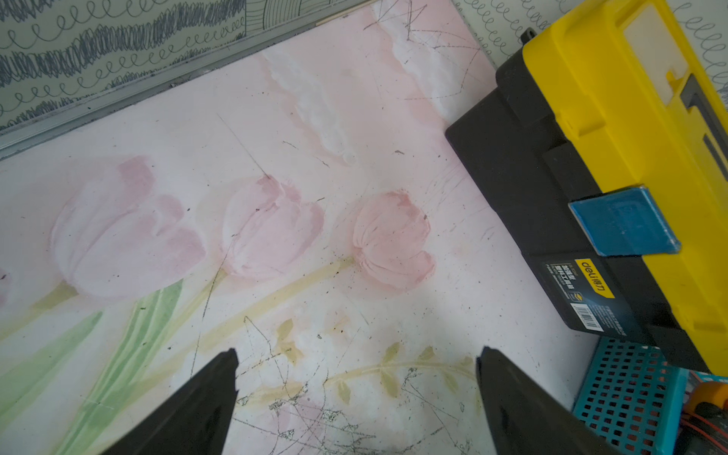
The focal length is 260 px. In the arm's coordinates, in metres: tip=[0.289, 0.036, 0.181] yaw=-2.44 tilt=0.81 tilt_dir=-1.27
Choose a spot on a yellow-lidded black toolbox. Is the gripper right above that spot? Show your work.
Yellow-lidded black toolbox: pixel (592, 146)
Spot straight below the gripper: (293, 323)
Error right in the image ≈ 0.224 m
Error up in the image ≈ 0.141 m
Image right, in the arm's axes = (cos(yaw), sin(yaw)) = (cos(-2.44), sin(-2.44)) = (-0.764, -0.645)
Image up, in the arm's axes = (-sin(yaw), cos(yaw)) = (0.645, -0.764)
Move = error right × image right + error up × image up = 0.224 × (-0.764, -0.645) + 0.141 × (0.645, -0.764) = (-0.080, -0.252) m
Goal = tip + move = (0.289, 0.036) + (-0.080, -0.252) = (0.209, -0.216) m
Length of the move = √((-0.080)² + (-0.252)²) = 0.264 m
Lined up (within 0.02 m)? 0.264 ≥ 0.02, so no
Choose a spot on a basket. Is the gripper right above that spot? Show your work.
Basket: pixel (628, 405)
Spot straight below the gripper: (293, 323)
Error right in the image ≈ 0.380 m
Error up in the image ≈ -0.094 m
Image right, in the arm's axes = (cos(yaw), sin(yaw)) = (cos(-2.44), sin(-2.44)) = (-0.764, -0.645)
Image up, in the arm's axes = (-sin(yaw), cos(yaw)) = (0.645, -0.764)
Move = error right × image right + error up × image up = 0.380 × (-0.764, -0.645) + (-0.094) × (0.645, -0.764) = (-0.351, -0.173) m
Goal = tip + move = (0.289, 0.036) + (-0.351, -0.173) = (-0.062, -0.137) m
Length of the move = √((-0.351)² + (-0.173)²) = 0.391 m
Lined up (within 0.02 m)? 0.391 ≥ 0.02, so no
